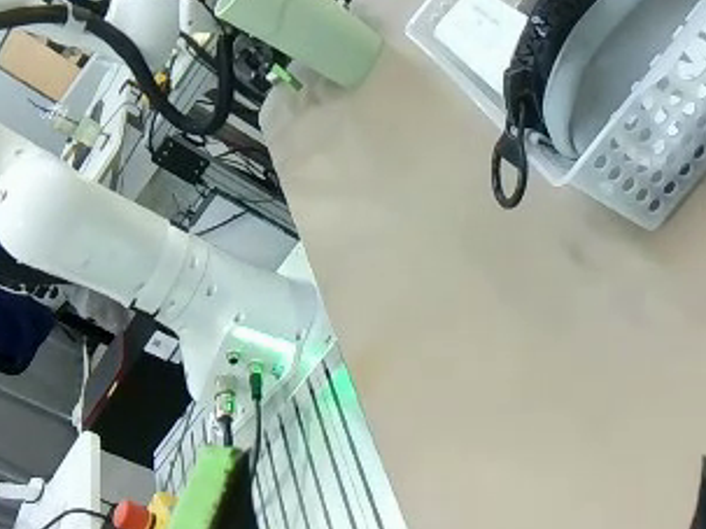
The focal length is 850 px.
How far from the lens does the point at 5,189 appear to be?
0.83 meters

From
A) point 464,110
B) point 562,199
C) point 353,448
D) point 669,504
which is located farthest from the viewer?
point 353,448

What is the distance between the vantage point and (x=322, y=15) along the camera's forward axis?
83.4 centimetres

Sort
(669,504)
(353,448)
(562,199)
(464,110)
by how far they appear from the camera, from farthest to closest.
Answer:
(353,448) > (464,110) > (562,199) > (669,504)

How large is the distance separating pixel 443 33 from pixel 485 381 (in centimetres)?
24.2

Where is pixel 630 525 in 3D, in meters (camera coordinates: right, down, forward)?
(0.129, 0.125, 0.374)

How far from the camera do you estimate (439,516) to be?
0.50m

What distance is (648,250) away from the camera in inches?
17.51

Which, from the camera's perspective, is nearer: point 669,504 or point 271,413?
point 669,504

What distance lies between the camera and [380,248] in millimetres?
751

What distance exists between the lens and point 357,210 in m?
0.82

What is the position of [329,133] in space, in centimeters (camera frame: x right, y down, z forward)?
(-2.7, -14.5, 93.7)

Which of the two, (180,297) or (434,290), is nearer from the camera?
(434,290)

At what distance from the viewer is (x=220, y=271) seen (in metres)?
0.96

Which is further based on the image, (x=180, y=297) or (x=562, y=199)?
(x=180, y=297)

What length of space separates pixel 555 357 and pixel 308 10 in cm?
49.3

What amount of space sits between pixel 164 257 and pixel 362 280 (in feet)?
0.90

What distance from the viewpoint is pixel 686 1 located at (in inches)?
15.83

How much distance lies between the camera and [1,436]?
325.6cm

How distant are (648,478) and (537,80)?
0.658 ft

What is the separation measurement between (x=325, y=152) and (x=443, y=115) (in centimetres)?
20.4

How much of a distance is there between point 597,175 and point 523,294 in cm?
15.4

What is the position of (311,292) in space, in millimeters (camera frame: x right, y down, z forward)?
(-50, 33, 1004)
